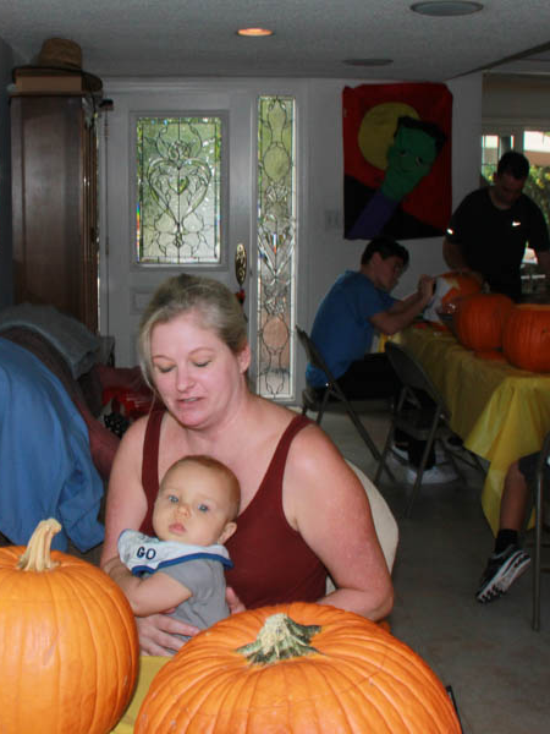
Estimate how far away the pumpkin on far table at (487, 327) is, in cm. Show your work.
Opposite edges: (454, 309), (512, 309)
Physical span ≈ 26.1 cm
Apparent span = 512 - 454 = 58 px
Focal length ≈ 900 px
Depth = focal length × physical span / apparent span = 900 × 26.1 / 58 = 405.0 cm
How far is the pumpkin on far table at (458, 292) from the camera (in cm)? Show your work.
Opposite edges: (437, 290), (482, 290)
Physical span ≈ 23.1 cm
Apparent span = 482 - 437 = 45 px
Depth = focal length × physical span / apparent span = 900 × 23.1 / 45 = 462.0 cm
